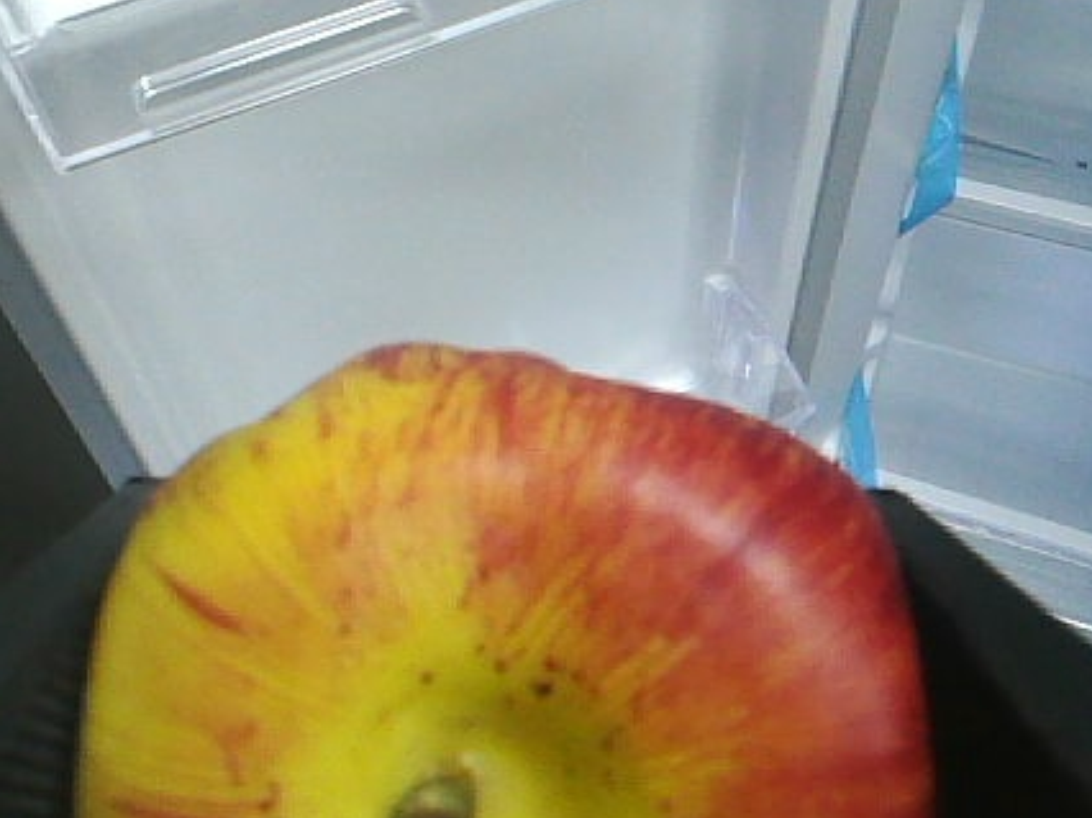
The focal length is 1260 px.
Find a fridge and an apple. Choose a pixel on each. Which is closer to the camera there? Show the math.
Fridge: at (842, 62), depth ~ 51.5 cm
Apple: at (493, 632), depth ~ 8.8 cm
Comparison: 8.8 < 51.5
Closer: apple
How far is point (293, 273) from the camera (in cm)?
50.7
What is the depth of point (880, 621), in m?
0.09
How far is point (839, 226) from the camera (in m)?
0.66
